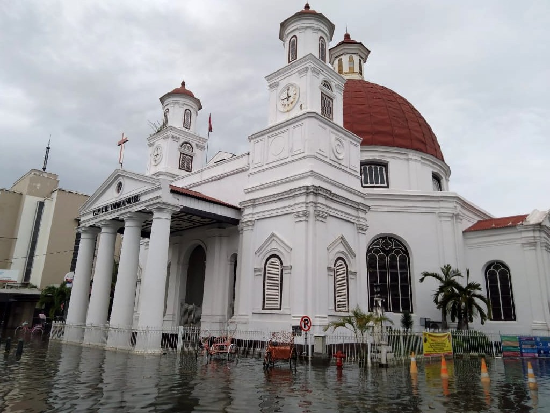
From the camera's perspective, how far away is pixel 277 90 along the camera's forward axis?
23.1 m

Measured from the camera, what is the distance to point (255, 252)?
20688mm

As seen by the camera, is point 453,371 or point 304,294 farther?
point 304,294

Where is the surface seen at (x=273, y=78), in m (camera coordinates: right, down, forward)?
(-0.07, -7.00, 23.36)

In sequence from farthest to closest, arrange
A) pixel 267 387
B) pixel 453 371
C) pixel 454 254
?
pixel 454 254 > pixel 453 371 > pixel 267 387

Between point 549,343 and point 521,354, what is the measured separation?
141cm

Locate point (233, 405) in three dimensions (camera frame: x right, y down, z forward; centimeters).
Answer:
(-76, 368, 792)

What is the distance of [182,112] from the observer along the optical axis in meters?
32.9

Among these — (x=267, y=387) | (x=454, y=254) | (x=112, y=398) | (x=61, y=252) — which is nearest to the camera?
(x=112, y=398)

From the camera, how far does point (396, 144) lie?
92.1 feet

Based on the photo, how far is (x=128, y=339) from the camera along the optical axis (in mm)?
18531

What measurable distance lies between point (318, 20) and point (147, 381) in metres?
20.0

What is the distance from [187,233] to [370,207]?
37.1 ft

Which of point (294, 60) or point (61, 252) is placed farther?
point (61, 252)

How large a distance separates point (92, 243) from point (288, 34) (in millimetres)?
16721

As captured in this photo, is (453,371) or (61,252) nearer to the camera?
(453,371)

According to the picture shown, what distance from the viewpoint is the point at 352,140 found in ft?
75.4

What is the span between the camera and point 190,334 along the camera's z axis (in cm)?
1828

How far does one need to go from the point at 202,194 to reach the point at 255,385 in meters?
13.4

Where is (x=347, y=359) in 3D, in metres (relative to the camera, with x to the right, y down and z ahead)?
(2.68, 5.63, 15.74)

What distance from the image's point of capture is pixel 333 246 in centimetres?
1964

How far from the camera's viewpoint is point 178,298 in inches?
998

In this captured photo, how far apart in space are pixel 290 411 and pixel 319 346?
7947 mm
